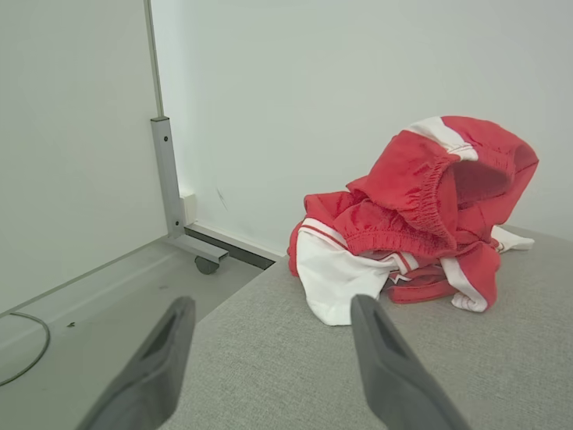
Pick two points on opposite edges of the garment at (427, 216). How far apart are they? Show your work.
Actual size ~ 18.7 cm
Opposite edges: (294, 229), (512, 209)
Size in the image = sqrt((512 - 294)**2 + (229 - 209)**2) = 219 px
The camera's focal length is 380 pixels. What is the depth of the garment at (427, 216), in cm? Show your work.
Depth = focal length * actual size / size in the image = 380 * 18.7 / 219 = 32.4 cm
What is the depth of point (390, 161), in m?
0.335
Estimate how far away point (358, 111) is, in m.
0.706
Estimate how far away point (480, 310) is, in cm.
32.5
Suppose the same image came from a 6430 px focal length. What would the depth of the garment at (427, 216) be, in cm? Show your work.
Depth = focal length * actual size / size in the image = 6430 * 18.7 / 219 = 549.0 cm
